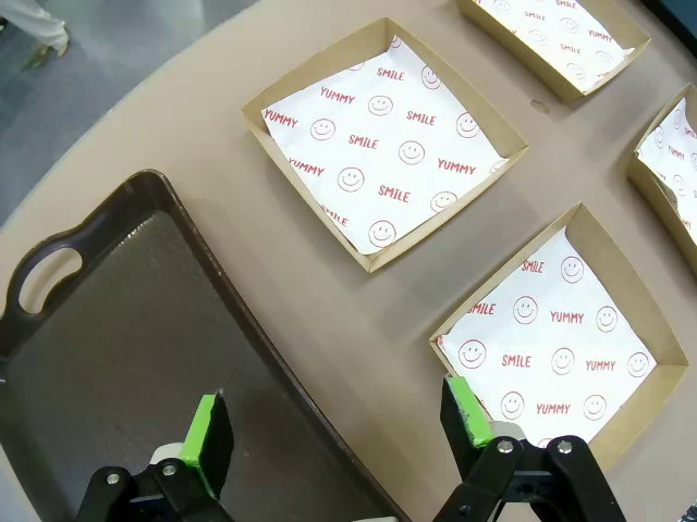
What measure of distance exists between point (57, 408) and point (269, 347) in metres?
0.208

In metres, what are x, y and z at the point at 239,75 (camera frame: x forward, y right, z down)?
(0.290, -0.084, -0.158)

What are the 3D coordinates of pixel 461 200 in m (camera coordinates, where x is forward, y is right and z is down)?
(0.238, 0.075, -0.043)

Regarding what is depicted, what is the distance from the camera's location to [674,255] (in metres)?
0.232

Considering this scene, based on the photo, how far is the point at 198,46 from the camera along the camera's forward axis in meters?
0.301

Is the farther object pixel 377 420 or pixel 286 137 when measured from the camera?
pixel 286 137

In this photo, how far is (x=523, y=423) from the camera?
8.89 inches

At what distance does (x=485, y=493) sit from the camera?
76mm

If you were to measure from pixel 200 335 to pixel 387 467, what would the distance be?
151mm

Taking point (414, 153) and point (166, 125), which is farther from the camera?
point (166, 125)

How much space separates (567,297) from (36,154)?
1.442 metres

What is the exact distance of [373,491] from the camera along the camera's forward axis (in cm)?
22.4

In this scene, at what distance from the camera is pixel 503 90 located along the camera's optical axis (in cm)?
26.5

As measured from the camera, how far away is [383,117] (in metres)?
0.263

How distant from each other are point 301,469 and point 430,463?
0.275ft

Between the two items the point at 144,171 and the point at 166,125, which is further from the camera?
the point at 166,125

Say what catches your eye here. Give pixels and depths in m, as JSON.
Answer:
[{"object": "brown tray", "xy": [121, 360], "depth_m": 0.255}]

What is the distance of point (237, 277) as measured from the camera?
26.2cm
